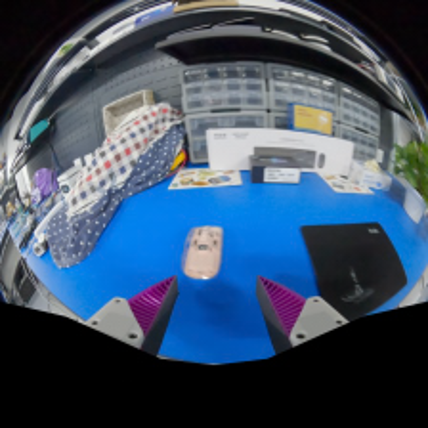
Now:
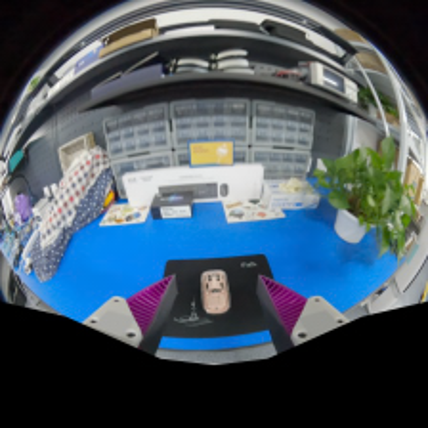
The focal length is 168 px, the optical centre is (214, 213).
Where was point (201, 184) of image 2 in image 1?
[302, 150]
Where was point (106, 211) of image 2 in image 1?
[173, 174]
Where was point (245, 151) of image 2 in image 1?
[335, 126]
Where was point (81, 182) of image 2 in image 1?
[143, 133]
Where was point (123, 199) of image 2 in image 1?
[196, 164]
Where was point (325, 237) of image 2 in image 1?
[402, 215]
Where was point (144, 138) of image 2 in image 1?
[235, 93]
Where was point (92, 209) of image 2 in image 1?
[158, 168]
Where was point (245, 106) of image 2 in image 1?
[333, 84]
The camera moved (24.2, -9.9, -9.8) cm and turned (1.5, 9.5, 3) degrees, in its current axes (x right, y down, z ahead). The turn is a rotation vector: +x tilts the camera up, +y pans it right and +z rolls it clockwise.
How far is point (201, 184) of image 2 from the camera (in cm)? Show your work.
In image 1: (302, 150)
Lens distortion: too large to triangulate
Estimated depth ~ 61.1 cm
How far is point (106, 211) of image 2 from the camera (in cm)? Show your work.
In image 1: (173, 174)
Lens distortion: too large to triangulate
Estimated depth ~ 63.1 cm
